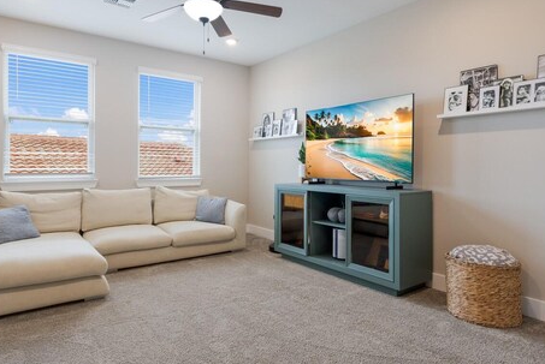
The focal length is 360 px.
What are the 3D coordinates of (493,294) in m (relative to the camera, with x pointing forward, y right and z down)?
(2.52, 1.54, 0.78)

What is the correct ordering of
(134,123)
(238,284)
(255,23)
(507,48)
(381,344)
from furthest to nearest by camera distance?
(134,123) → (255,23) → (238,284) → (507,48) → (381,344)

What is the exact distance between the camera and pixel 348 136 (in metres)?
3.81

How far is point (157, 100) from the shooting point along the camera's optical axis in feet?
16.4

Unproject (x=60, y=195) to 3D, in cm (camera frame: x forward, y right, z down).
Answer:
(406, -239, 14)

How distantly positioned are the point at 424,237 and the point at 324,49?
2566mm

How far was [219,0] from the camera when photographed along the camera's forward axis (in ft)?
9.11

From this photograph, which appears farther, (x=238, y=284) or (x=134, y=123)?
(x=134, y=123)

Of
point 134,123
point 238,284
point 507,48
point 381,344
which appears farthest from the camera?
point 134,123

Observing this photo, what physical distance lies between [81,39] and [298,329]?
13.8 ft

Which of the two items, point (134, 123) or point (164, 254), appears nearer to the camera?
point (164, 254)

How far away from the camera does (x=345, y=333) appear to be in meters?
2.41

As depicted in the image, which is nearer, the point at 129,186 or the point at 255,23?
the point at 255,23

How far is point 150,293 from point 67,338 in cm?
84

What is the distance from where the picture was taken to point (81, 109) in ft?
14.6

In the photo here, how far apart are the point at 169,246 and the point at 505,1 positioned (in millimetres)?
3911

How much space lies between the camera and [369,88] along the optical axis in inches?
153

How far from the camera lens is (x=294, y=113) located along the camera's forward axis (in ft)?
15.9

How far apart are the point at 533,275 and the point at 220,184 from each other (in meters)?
4.03

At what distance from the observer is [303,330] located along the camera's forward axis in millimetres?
2443

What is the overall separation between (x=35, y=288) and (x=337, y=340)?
2209 mm

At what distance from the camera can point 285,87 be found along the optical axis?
507cm

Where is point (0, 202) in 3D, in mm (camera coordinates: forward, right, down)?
(3748, -2829, 208)
